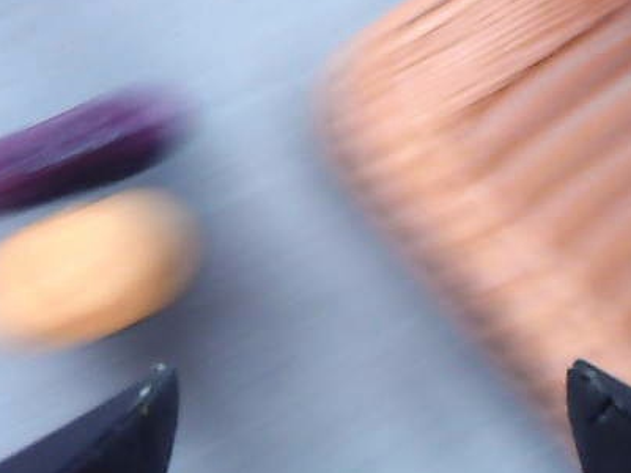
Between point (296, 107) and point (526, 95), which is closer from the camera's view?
point (526, 95)

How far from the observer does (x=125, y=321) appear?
337 millimetres

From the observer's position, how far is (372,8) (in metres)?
0.479

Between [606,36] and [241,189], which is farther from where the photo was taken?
[241,189]

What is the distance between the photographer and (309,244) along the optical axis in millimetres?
396

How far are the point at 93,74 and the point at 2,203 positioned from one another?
0.113 meters

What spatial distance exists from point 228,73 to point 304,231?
0.124 metres

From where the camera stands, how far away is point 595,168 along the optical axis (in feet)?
1.153

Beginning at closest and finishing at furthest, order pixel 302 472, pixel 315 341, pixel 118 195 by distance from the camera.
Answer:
pixel 302 472 < pixel 315 341 < pixel 118 195

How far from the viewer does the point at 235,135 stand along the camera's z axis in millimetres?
432

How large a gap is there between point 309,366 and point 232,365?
3.8cm

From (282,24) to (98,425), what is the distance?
0.404 m

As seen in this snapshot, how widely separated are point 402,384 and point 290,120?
0.578 ft

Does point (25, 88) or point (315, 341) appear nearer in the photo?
point (315, 341)

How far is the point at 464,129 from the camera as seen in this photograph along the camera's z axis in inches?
14.74

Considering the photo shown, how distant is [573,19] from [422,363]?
0.192m

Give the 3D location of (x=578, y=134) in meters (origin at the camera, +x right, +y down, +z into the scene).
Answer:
(0.134, -0.052, 0.356)

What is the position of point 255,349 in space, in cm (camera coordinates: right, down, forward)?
(-3.0, 5.8, 36.6)

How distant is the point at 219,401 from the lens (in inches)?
13.92

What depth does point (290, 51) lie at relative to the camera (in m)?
0.464

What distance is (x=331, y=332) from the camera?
14.59 inches

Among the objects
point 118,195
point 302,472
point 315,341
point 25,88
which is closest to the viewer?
point 302,472

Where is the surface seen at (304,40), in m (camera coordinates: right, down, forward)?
(-0.007, -0.128, 0.468)
